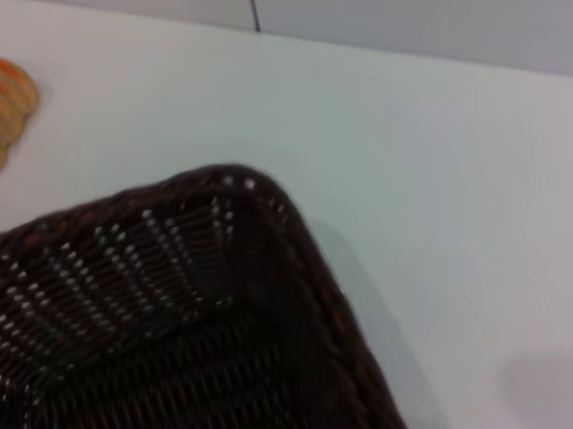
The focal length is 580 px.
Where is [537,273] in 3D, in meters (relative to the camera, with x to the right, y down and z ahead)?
(0.139, 0.033, 0.326)

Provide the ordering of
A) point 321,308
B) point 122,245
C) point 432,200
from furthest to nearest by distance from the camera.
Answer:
point 432,200 → point 122,245 → point 321,308

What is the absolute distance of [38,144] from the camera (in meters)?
0.429

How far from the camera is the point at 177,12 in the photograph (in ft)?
1.598

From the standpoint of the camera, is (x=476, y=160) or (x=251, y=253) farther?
(x=476, y=160)

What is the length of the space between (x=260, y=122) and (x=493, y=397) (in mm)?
235

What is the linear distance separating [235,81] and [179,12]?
0.302 ft

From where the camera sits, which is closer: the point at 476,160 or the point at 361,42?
the point at 476,160

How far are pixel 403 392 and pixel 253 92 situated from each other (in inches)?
9.59

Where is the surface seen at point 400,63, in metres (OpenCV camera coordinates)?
(0.085, -0.112, 0.435)

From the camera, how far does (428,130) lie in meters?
0.395

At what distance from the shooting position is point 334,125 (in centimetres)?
40.7

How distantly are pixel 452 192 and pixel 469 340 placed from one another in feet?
0.320

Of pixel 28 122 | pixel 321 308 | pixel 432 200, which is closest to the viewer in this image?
pixel 321 308

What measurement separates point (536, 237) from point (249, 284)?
0.168 m

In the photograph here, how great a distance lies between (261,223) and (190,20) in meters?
0.291

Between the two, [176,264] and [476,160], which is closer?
[176,264]

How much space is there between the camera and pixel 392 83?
424 mm

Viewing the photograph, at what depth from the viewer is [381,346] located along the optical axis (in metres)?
0.312

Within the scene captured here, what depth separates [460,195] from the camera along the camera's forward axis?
36.1 cm

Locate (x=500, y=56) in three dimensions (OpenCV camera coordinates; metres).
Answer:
(0.150, -0.112, 0.413)

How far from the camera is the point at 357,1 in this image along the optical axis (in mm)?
415

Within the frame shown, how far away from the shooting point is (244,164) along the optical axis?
0.397m
